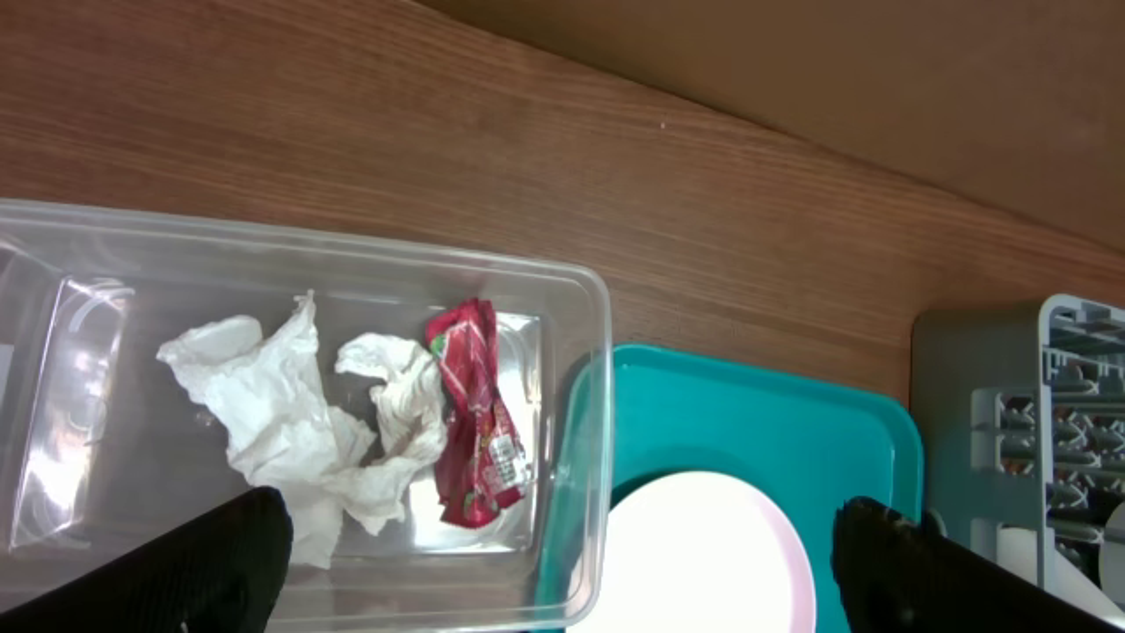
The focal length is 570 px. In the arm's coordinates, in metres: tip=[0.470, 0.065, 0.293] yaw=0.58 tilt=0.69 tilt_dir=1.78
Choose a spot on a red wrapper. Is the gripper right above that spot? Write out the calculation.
Red wrapper: at (482, 465)
Spot straight below the gripper: (440, 446)
Error right in the image ≈ 0.025 m
Error up in the image ≈ -0.011 m
Image right, in the arm's axes = (cos(yaw), sin(yaw)) = (cos(0.58), sin(0.58)) = (0.836, 0.548)
Image up, in the arm's axes = (-sin(yaw), cos(yaw)) = (-0.548, 0.836)
Move = error right × image right + error up × image up = 0.025 × (0.836, 0.548) + (-0.011) × (-0.548, 0.836) = (0.027, 0.005) m
Target = tip + move = (0.470, 0.065) + (0.027, 0.005) = (0.497, 0.070) m
Distance to move = √(0.027² + 0.005²) = 0.027 m
Lined up (within 0.02 m)? 0.027 ≥ 0.02, so no
